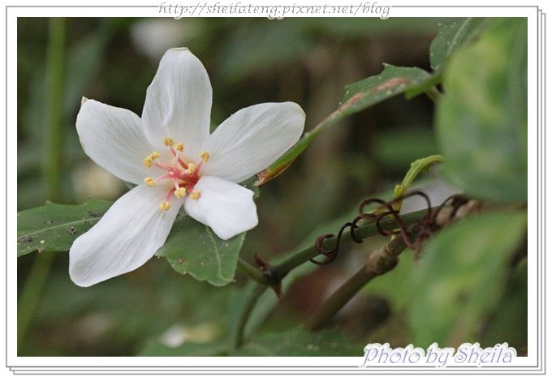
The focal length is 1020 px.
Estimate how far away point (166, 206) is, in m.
0.215
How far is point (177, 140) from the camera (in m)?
0.220
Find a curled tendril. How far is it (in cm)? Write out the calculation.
Location: (384, 216)
Endpoints: (316, 244), (467, 200)
Size in the image = √((467 − 316)² + (244 − 200)²) = 157 px
Real size ≈ 3.1 cm
Distance from the camera = focal length × real size ÷ size in the image = 1020 × 3.1 ÷ 157 = 20.1 cm
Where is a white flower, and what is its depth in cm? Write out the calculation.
Location: (174, 166)
Endpoints: (69, 258), (293, 103)
Size in the image = √((293 − 69)² + (258 − 103)²) = 272 px
Real size ≈ 5.7 cm
Distance from the camera = focal length × real size ÷ size in the image = 1020 × 5.7 ÷ 272 = 21.4 cm
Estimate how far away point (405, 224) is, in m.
0.202
